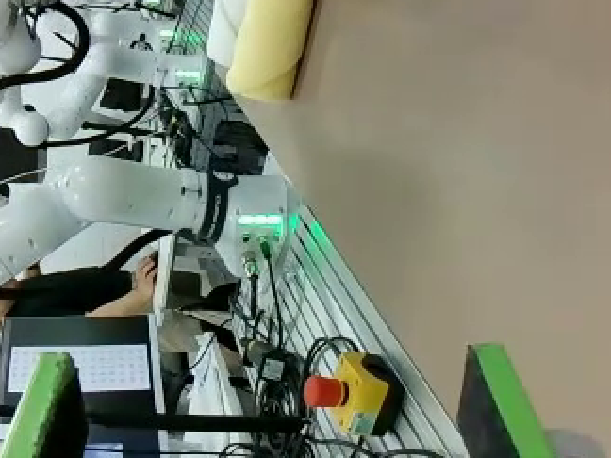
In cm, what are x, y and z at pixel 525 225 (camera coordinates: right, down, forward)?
(12.9, -0.1, 38.8)

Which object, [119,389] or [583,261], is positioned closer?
[583,261]

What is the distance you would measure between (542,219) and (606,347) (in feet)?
0.291

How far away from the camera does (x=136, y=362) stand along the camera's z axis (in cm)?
146.9

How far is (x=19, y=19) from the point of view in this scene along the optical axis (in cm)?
101.2

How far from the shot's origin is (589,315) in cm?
33.2

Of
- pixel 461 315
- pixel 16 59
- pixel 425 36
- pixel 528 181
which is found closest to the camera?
pixel 528 181

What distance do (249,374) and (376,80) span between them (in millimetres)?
777

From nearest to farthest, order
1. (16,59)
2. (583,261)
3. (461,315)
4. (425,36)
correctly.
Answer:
(583,261)
(461,315)
(425,36)
(16,59)

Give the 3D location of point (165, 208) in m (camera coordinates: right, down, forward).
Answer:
(-0.238, -0.034, 1.141)

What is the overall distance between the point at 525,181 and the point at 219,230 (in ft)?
2.739

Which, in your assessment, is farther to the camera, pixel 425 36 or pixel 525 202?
pixel 425 36

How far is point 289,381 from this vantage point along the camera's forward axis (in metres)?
1.093

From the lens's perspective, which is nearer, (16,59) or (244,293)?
(16,59)

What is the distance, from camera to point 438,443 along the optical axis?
70.1 cm

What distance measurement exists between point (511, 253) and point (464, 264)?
5.0 centimetres

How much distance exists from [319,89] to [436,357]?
0.367 meters

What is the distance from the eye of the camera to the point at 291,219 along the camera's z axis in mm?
1167

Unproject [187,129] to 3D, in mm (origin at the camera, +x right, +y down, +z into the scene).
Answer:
(-414, -350, 2362)

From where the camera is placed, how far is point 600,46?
1.106 feet

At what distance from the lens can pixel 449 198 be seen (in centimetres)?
47.0

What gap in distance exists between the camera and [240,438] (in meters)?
1.246

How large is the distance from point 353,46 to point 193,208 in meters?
0.570
